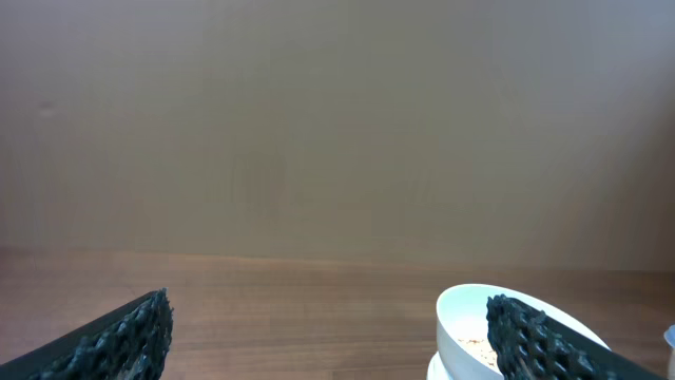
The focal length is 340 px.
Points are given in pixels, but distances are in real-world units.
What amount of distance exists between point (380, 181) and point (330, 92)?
7.23 inches

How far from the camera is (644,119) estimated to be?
2.265ft

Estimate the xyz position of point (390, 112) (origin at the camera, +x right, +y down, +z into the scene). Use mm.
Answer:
(93, -139, 605)

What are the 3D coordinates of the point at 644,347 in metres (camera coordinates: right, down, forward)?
(0.463, 0.236, 0.512)

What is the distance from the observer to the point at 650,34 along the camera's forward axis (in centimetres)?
64.0

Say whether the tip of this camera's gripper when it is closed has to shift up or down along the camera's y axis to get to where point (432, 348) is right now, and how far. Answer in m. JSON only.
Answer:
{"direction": "down", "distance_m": 0.178}

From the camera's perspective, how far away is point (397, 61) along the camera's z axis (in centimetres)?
58.1

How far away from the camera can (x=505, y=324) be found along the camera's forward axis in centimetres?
9.2

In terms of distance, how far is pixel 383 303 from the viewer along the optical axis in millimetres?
550

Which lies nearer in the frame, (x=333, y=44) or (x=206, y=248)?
(x=333, y=44)

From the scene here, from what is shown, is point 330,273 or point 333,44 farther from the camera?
point 330,273

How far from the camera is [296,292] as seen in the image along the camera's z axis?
0.548 meters

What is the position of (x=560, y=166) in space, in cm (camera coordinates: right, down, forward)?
(45.2, -5.1, 69.1)

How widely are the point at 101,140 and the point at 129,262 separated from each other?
0.205 meters

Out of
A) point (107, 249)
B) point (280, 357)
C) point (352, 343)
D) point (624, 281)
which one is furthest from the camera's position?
point (624, 281)

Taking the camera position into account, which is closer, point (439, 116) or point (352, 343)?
point (352, 343)

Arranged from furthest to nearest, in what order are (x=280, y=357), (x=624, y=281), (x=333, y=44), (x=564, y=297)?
1. (x=624, y=281)
2. (x=564, y=297)
3. (x=333, y=44)
4. (x=280, y=357)

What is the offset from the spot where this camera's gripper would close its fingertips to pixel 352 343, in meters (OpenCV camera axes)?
(0.020, 0.167, 0.355)

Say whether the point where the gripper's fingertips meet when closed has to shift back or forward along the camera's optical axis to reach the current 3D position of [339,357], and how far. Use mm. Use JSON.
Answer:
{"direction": "forward", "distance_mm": 327}

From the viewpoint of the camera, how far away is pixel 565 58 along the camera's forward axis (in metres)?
0.628

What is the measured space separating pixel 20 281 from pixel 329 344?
45.9 centimetres

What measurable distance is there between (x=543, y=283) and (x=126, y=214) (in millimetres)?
793

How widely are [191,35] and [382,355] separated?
53.5 centimetres

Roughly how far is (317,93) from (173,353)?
0.427 m

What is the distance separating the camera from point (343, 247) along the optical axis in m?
0.664

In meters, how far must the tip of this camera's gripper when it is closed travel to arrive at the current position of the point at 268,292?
0.474

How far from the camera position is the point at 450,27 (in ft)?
1.900
